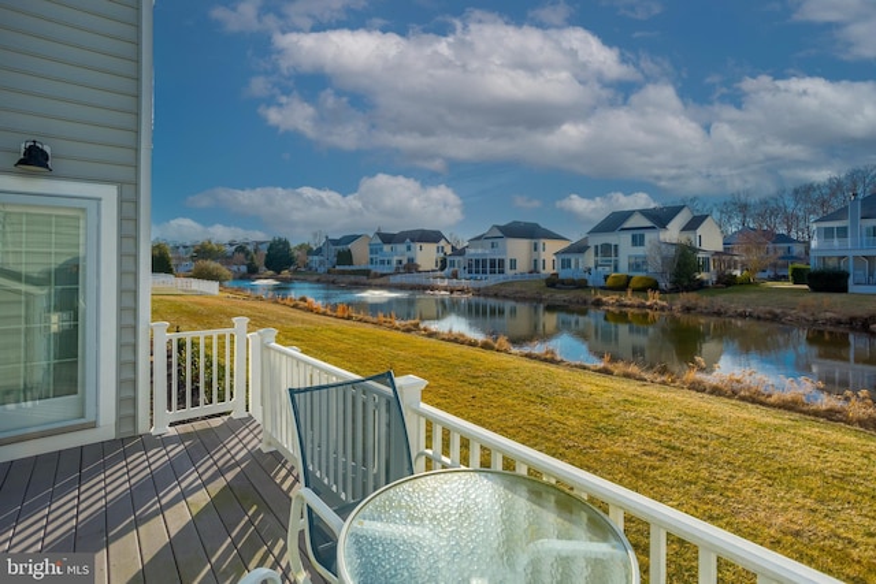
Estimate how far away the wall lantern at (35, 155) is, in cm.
343.6
